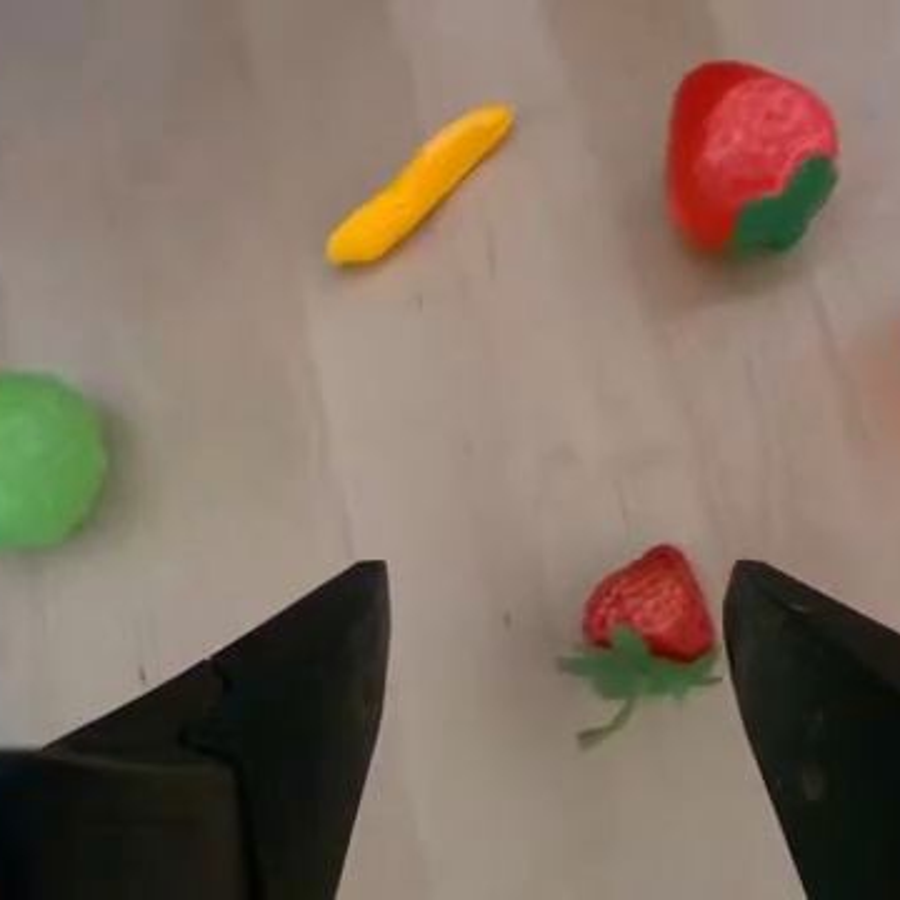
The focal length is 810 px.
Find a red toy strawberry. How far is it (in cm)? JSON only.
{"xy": [751, 151], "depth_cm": 18.7}
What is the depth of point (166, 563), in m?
0.225
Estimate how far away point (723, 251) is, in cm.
21.0
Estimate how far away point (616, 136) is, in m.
0.236
